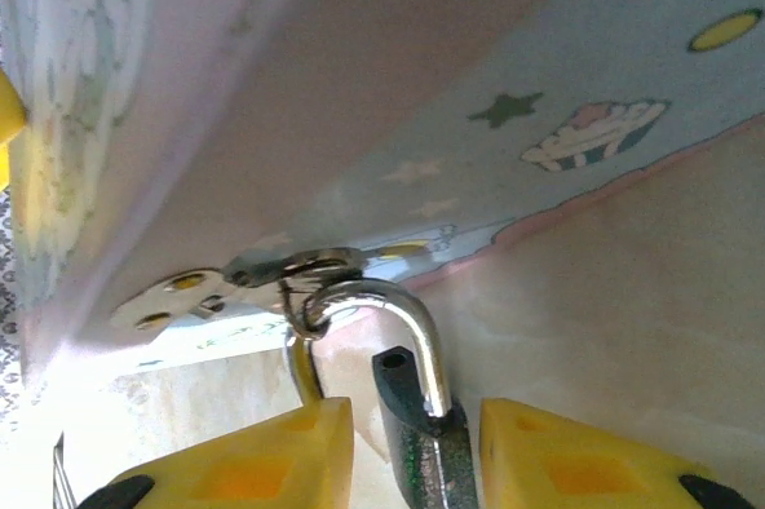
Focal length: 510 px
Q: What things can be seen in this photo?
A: A padlock, a metal latch, a decorated surface with cupcake and star prints, and yellow gripper fingers.
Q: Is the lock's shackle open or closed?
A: The shackle is open, with one end out of the lock body.
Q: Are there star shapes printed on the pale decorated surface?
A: Yes, there are stars printed on it.
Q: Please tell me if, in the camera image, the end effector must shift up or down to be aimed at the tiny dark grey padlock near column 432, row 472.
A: down
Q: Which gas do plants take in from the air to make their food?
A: Carbon dioxide
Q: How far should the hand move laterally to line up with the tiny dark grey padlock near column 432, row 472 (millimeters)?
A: 3 mm to the right
